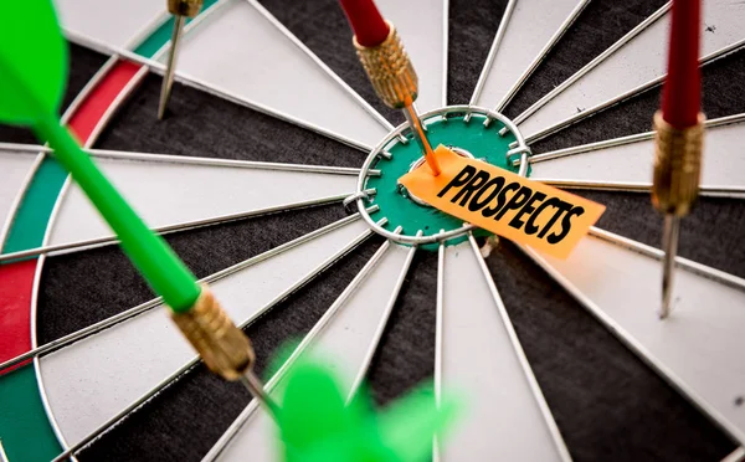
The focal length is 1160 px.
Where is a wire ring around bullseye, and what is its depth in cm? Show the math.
Pixel: (397, 134)
Edge pixels: (363, 219), (507, 118)
Apparent span = √((507 - 363)² + (219 - 118)²) = 176 px
True span ≈ 3.3 cm
Distance from the camera = focal length · true span / apparent span = 1160 · 3.3 / 176 = 21.8 cm
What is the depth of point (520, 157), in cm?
21.7
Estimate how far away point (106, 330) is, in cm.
22.0
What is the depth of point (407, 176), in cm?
21.9
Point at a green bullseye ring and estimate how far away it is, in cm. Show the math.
Pixel: (411, 154)
Edge pixels: (373, 220), (494, 118)
Apparent span = √((494 - 373)² + (220 - 118)²) = 158 px
True span ≈ 3.0 cm
Distance from the camera = focal length · true span / apparent span = 1160 · 3.0 / 158 = 22.0 cm
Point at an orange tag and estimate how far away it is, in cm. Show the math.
Pixel: (505, 203)
Edge pixels: (404, 175), (587, 230)
Apparent span = √((587 - 404)² + (230 - 175)²) = 191 px
True span ≈ 3.4 cm
Distance from the camera = focal length · true span / apparent span = 1160 · 3.4 / 191 = 20.6 cm
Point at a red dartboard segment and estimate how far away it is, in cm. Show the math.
Pixel: (101, 99)
Edge pixels: (75, 133), (130, 62)
Apparent span = √((130 - 75)² + (133 - 62)²) = 90 px
True span ≈ 2.0 cm
Distance from the camera = focal length · true span / apparent span = 1160 · 2.0 / 90 = 25.8 cm
